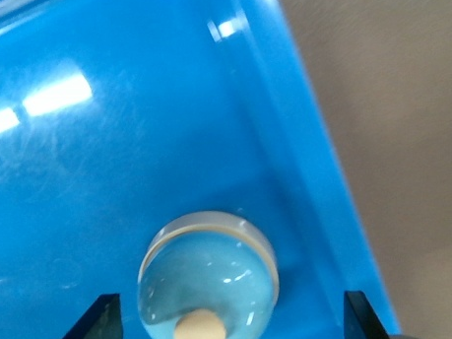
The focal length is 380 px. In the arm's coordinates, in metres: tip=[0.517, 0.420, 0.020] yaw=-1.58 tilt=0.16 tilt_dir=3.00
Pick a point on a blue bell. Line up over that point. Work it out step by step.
Blue bell: pixel (208, 283)
Where the gripper would land: (232, 300)
Gap right in the picture ≈ -0.007 m
Gap up in the picture ≈ 0.019 m
Picture right, in the arm's axes = (cos(yaw), sin(yaw)) = (cos(-1.58), sin(-1.58)) = (-0.009, -1.000)
Picture up, in the arm's axes = (-sin(yaw), cos(yaw)) = (1.000, -0.009)
Move = gap right * picture right + gap up * picture up = -0.007 * (-0.009, -1.000) + 0.019 * (1.000, -0.009) = (0.019, 0.007) m
New position = tip + move = (0.517, 0.420) + (0.019, 0.007) = (0.536, 0.427) m
Distance to move = sqrt(0.019^2 + 0.007^2) = 0.02025 m
Lined up before the move (within 0.02 m)? 0.02025 >= 0.02, so no
